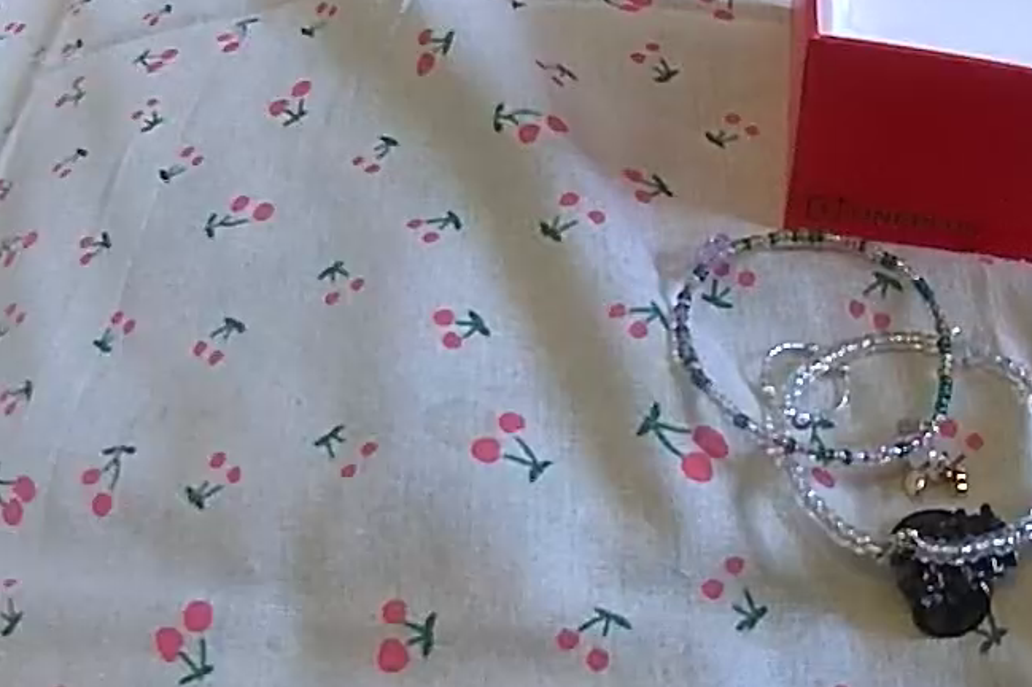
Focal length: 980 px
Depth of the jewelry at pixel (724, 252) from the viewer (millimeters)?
Looks like 214 mm.
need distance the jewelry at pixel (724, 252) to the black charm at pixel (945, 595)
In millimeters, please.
About 90 mm apart.
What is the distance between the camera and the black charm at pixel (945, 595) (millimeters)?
The camera is 175 mm from the black charm at pixel (945, 595).
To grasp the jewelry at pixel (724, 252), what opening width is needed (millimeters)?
60 mm
